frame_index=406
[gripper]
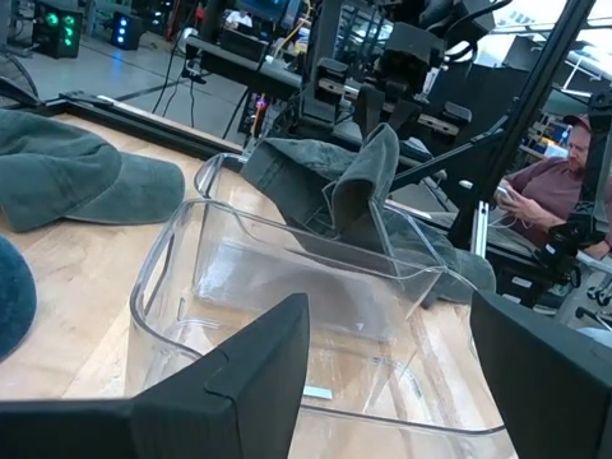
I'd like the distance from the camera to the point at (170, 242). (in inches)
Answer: 11.0
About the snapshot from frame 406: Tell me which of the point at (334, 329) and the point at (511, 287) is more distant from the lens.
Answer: point at (511, 287)
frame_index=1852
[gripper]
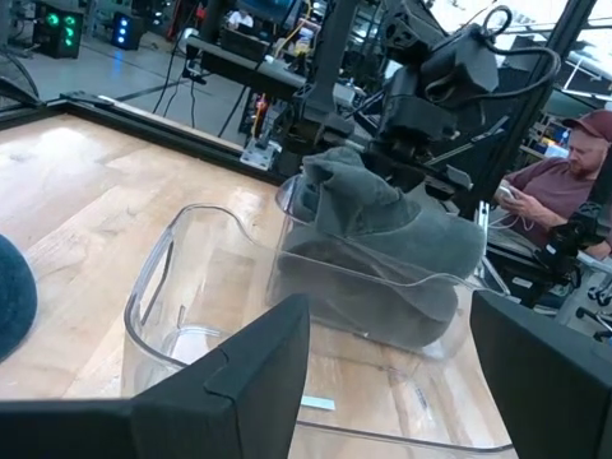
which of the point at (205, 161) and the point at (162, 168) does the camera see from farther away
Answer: point at (205, 161)
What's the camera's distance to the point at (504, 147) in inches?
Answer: 28.0
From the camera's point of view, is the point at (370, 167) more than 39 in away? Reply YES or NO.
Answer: NO.
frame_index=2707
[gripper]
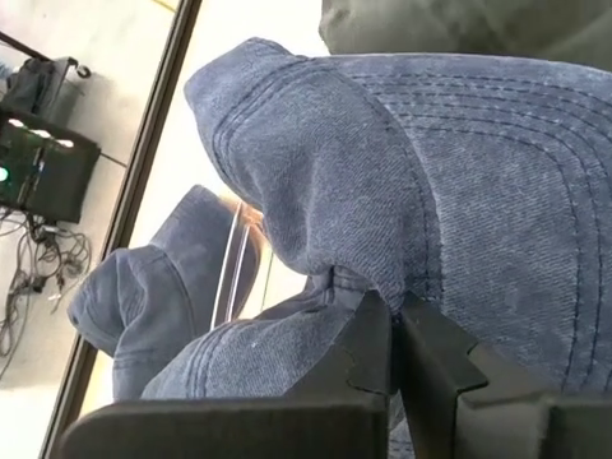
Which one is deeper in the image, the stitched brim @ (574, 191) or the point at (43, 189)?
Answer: point at (43, 189)
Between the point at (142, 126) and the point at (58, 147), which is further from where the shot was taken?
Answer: point at (58, 147)
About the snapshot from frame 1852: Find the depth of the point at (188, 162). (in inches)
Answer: 27.9
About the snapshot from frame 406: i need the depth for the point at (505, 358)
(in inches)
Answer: 3.2
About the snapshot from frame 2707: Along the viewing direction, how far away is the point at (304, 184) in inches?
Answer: 5.0
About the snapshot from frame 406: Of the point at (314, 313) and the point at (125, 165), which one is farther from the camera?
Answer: point at (125, 165)
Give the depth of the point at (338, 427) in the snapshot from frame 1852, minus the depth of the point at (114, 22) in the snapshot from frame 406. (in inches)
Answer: -170.4
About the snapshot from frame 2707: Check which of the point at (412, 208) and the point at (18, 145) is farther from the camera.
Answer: point at (18, 145)
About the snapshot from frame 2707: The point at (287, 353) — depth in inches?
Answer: 4.8
